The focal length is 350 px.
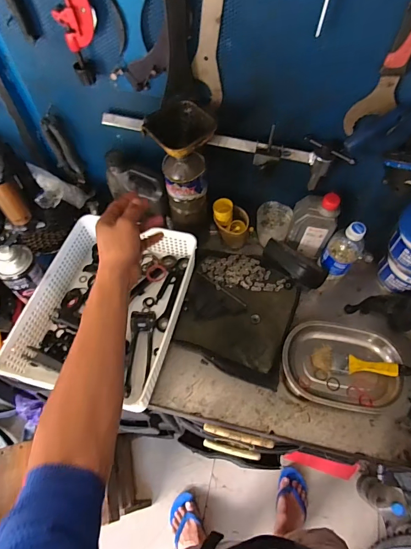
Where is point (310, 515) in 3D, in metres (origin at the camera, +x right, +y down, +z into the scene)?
(0.364, 0.836, 1.226)

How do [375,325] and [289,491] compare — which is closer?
[375,325]

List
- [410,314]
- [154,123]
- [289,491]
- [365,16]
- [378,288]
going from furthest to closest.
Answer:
[289,491]
[378,288]
[410,314]
[154,123]
[365,16]

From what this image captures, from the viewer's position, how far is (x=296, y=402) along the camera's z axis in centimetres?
62.1

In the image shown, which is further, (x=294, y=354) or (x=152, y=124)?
(x=294, y=354)

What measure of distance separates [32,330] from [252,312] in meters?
0.403

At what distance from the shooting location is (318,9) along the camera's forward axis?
406 mm

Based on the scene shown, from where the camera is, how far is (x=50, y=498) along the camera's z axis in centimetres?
30.0

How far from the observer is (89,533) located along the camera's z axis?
31.7cm

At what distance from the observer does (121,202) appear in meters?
0.541

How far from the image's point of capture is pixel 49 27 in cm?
51.5

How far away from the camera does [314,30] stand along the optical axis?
1.397 feet

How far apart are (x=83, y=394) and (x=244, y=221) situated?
452mm

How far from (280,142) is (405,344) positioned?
0.452 m

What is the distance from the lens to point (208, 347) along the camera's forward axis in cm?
66.4

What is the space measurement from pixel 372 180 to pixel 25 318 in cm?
64.8

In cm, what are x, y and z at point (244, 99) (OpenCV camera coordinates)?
(6.2, -27.4, 54.0)

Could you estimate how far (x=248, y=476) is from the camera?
1.289 m

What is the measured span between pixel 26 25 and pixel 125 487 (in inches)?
47.14

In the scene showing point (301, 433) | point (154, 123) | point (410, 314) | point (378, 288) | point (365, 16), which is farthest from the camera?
point (378, 288)

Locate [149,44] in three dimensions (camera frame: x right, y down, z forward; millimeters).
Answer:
(-80, -328, 494)

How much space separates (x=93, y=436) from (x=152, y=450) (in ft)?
3.456

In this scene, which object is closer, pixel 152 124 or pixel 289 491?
pixel 152 124
